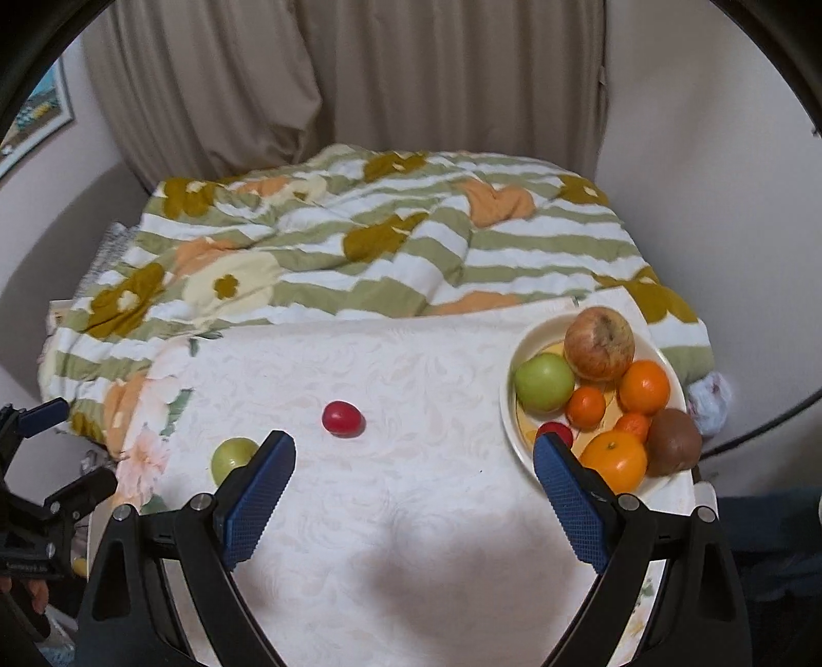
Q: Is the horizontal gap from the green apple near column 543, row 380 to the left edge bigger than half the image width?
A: Yes
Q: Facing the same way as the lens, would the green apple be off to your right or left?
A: Right
